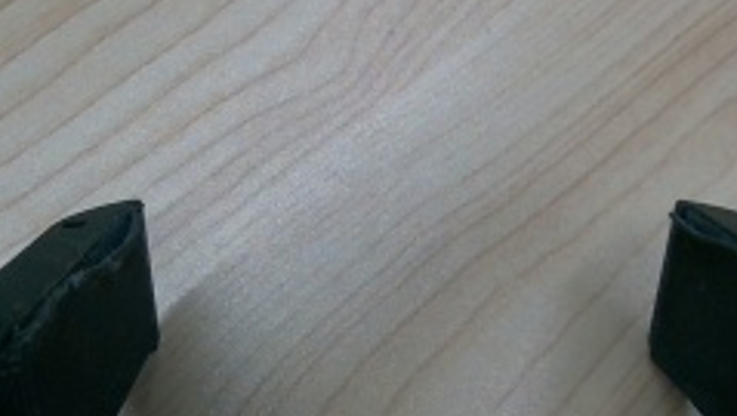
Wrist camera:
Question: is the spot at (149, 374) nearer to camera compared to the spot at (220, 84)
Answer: yep

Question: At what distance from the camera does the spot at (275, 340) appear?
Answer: Depth: 10.1 centimetres.

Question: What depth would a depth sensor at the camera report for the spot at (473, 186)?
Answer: 11.5 centimetres.

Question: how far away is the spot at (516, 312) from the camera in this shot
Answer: The depth is 10.4 centimetres.

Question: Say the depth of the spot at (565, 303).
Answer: The spot at (565, 303) sits about 10.5 centimetres away.

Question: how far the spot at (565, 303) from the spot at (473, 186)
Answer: About 2.5 centimetres.

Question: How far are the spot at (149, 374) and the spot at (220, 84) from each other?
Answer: I get 5.4 centimetres.

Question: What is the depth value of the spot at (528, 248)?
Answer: Depth: 10.9 centimetres.

